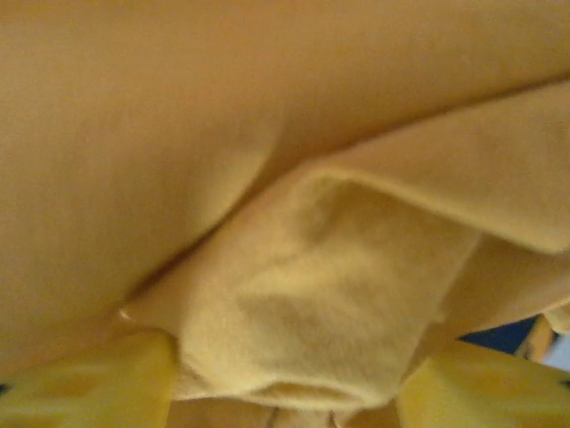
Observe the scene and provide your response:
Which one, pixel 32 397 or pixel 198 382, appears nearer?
pixel 32 397

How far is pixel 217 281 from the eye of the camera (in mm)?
79

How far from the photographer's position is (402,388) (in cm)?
8.4

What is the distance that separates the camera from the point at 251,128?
7.6cm

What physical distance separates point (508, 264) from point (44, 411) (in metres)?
0.10

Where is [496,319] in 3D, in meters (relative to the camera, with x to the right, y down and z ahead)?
(0.052, 0.025, 0.083)

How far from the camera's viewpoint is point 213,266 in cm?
7.9

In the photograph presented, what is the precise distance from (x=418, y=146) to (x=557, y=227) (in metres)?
0.04

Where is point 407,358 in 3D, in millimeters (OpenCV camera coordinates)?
(29, 32, 79)

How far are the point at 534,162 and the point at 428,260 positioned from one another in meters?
0.03

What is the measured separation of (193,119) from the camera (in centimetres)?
7.7

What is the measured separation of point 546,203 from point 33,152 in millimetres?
115

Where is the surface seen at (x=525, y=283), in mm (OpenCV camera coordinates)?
(57, 16, 80)

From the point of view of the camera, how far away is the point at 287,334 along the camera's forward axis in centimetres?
7.9

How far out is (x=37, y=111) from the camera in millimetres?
79

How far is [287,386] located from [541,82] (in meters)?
0.09

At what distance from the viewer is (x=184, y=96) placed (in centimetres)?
7.7

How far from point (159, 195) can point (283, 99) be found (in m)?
0.04

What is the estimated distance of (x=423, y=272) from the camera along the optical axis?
0.251 feet
